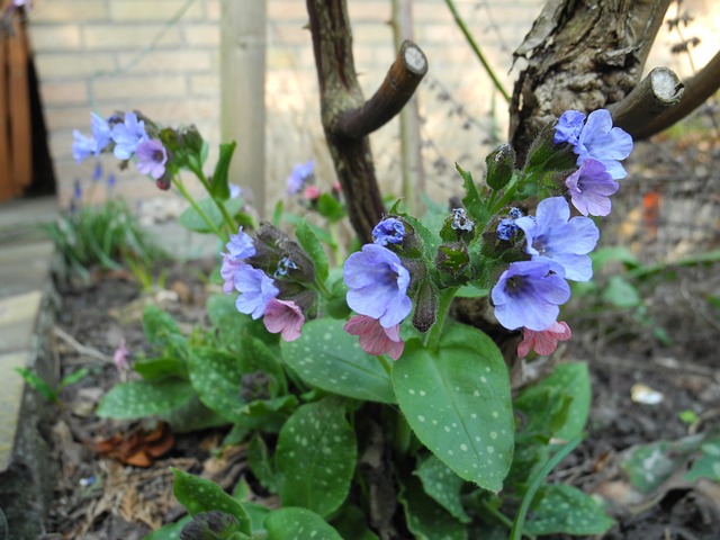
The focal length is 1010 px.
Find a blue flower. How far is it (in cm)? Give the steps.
Position in the image: (560, 239)
Edge pixels: (538, 205), (590, 278)
Apparent size = √((590 - 538)² + (278 - 205)²) = 90 px
True size ≈ 2.4 cm
Depth = focal length × true size / apparent size = 1010 × 2.4 / 90 = 26.9 cm
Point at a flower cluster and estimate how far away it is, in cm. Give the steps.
Position in the image: (264, 287)
Edge pixels: (240, 227), (299, 335)
Apparent size = √((299 - 240)² + (335 - 227)²) = 123 px
True size ≈ 3.7 cm
Depth = focal length × true size / apparent size = 1010 × 3.7 / 123 = 30.4 cm
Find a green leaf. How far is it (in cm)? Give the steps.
Position in the image: (459, 403)
Edge pixels: (440, 339), (495, 491)
Apparent size = √((495 - 440)² + (491 - 339)²) = 162 px
True size ≈ 4.9 cm
Depth = focal length × true size / apparent size = 1010 × 4.9 / 162 = 30.5 cm
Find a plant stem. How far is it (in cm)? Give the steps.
Position in the image: (216, 201)
Edge pixels: (195, 169), (234, 231)
Apparent size = √((234 - 195)² + (231 - 169)²) = 73 px
True size ≈ 2.8 cm
Depth = focal length × true size / apparent size = 1010 × 2.8 / 73 = 38.7 cm
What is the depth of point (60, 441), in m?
0.426
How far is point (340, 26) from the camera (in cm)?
36.4
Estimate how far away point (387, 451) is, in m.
0.373
